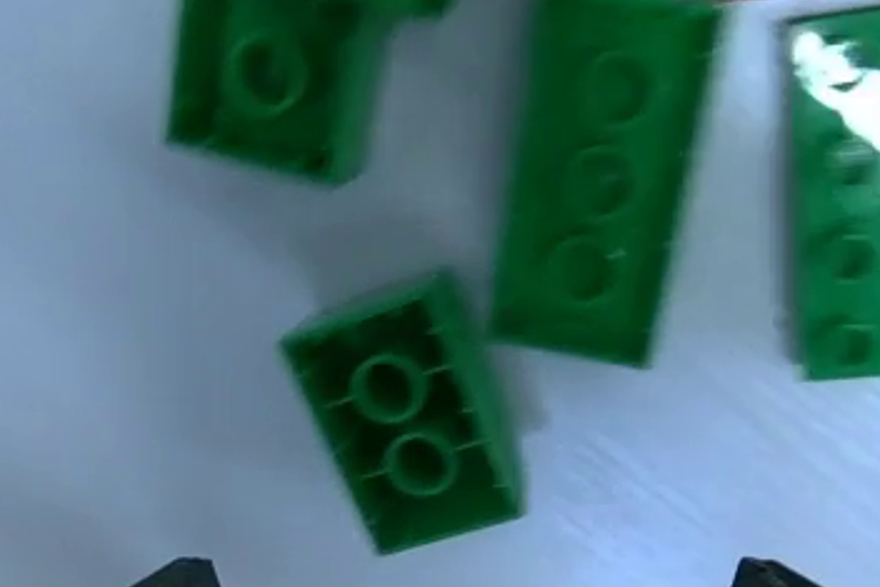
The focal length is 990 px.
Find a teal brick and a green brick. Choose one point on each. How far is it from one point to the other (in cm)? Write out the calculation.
Teal brick: pixel (281, 56), depth ~ 16.4 cm
Green brick: pixel (618, 68), depth ~ 16.6 cm
Gap in the image plane ~ 5.7 cm
Depth gap = 16.6 - 16.4 = 0.2 cm
Distance = sqrt(gap in the image plane**2 + depth gap**2) = sqrt(5.7**2 + 0.2**2) = 5.7 cm
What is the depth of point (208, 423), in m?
0.214
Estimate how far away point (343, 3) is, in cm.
15.8
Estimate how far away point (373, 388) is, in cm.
18.4
